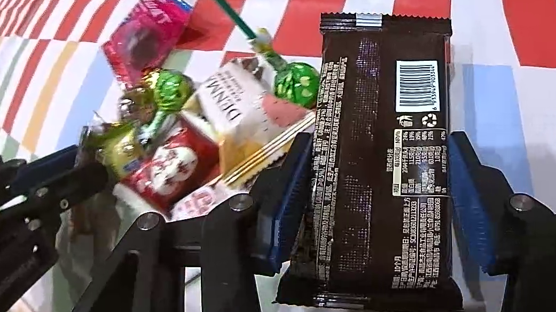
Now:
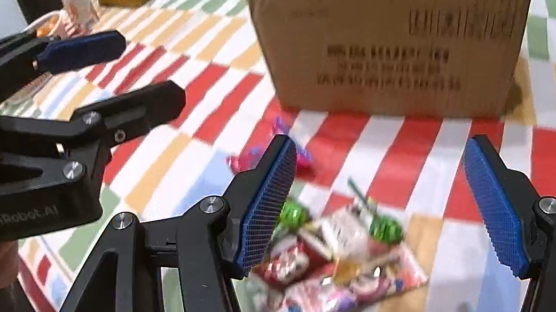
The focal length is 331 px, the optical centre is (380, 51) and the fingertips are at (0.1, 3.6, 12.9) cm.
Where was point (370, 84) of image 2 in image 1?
out of view
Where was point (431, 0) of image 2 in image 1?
out of view
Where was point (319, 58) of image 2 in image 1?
out of view
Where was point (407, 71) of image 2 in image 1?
out of view
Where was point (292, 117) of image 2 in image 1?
out of view
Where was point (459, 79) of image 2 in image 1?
out of view
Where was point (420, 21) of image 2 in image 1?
out of view
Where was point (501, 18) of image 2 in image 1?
out of view
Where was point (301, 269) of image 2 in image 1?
[186, 170]
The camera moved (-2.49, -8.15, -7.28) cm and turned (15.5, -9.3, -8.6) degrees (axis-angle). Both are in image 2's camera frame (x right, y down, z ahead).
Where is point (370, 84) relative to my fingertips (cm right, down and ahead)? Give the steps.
Match in image 1: out of view, so can't triangulate
Depth ≈ 30.0 cm
Right of the camera = (x - centre x) × depth / focal length = (370 - 380) × 30.0 / 331 = -0.9 cm
Down from the camera = (y - centre y) × depth / focal length = (84 - 51) × 30.0 / 331 = 3.0 cm
Offset = (right, down, depth) - fingertips = (-0.9, 3.0, 30.0) - (0.1, 3.6, 12.9) = (-1.0, -0.6, 17.1) cm
Is that point where the fingertips would close? no
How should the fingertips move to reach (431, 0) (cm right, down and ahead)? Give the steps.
Match in image 1: out of view, so can't triangulate
Depth ≈ 23.4 cm
Right of the camera = (x - centre x) × depth / focal length = (431 - 380) × 23.4 / 331 = 3.6 cm
Down from the camera = (y - centre y) × depth / focal length = (0 - 51) × 23.4 / 331 = -3.6 cm
Offset = (right, down, depth) - fingertips = (3.6, -3.6, 23.4) - (0.1, 3.6, 12.9) = (3.5, -7.2, 10.5) cm
Is that point where the fingertips would close? no
